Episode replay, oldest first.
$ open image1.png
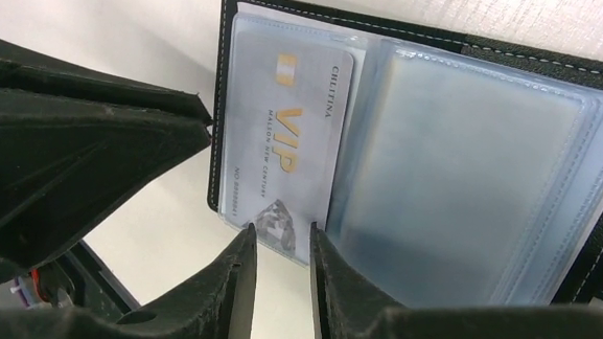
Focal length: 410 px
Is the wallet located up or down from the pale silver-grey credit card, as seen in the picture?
down
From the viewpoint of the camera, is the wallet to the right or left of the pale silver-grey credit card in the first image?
right
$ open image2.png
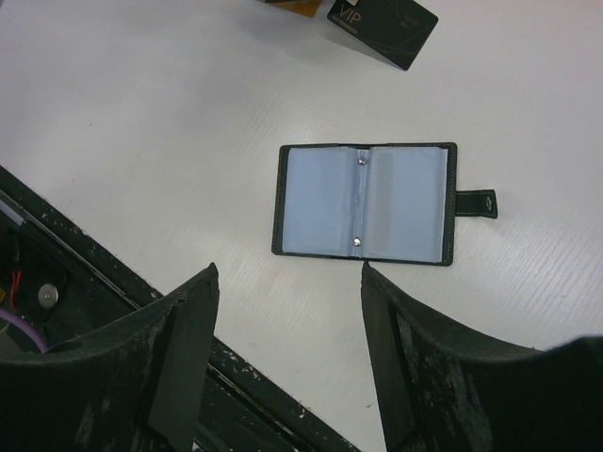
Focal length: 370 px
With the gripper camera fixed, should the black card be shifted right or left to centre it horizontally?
left
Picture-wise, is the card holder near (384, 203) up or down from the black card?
down
